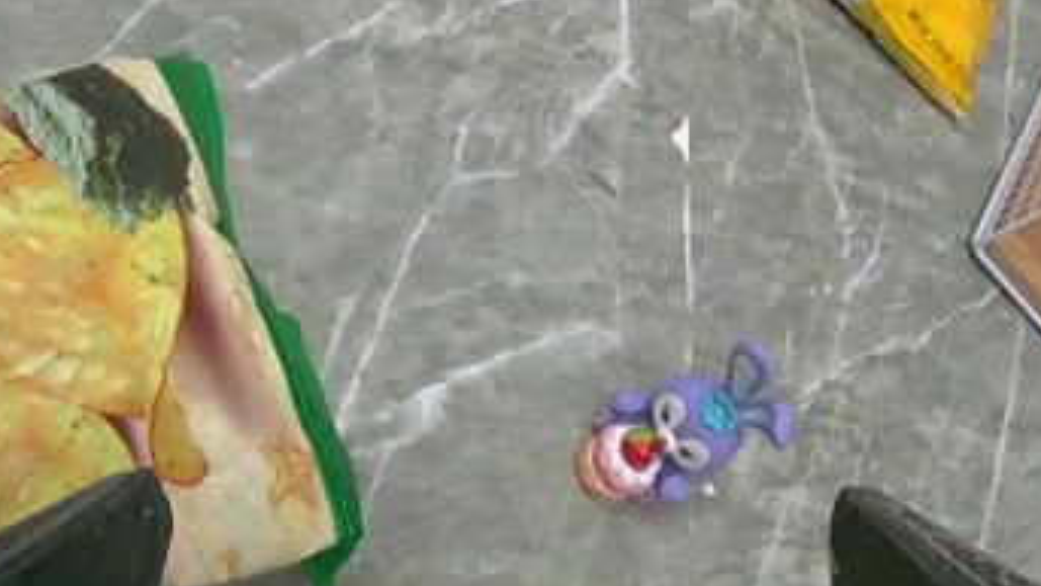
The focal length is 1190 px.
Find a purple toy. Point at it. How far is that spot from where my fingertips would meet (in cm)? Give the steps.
Where the fingertips would meet: at (491, 504), depth ≈ 14.9 cm
Purple toy: at (675, 432), depth ≈ 41.9 cm
Forward = object depth - fingertip depth = 41.9 - 14.9 = 27.0 cm
Right of the fingertips ≈ 5.4 cm
Down from the fingertips ≈ 0.7 cm
Total distance = √(forward² + right² + down²) = √(27.0² + 5.4² + 0.7²) = 27.5 cm
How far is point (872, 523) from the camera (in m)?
0.130
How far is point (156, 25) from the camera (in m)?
0.416
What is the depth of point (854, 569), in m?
0.137
